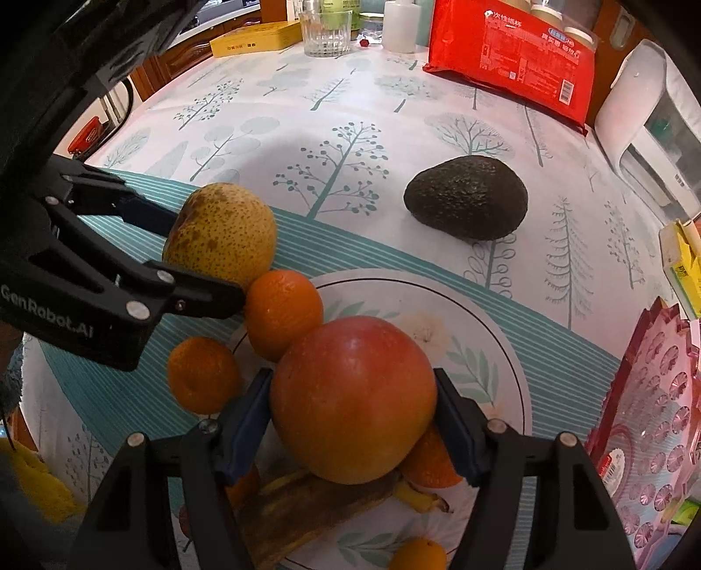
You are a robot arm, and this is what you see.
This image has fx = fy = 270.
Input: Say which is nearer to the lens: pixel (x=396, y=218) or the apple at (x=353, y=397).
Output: apple at (x=353, y=397)
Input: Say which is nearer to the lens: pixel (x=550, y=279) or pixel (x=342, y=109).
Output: pixel (x=550, y=279)
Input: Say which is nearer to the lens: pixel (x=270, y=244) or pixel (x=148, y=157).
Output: pixel (x=270, y=244)
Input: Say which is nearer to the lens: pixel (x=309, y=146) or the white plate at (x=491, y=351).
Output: white plate at (x=491, y=351)
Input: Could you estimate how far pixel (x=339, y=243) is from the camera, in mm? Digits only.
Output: 169
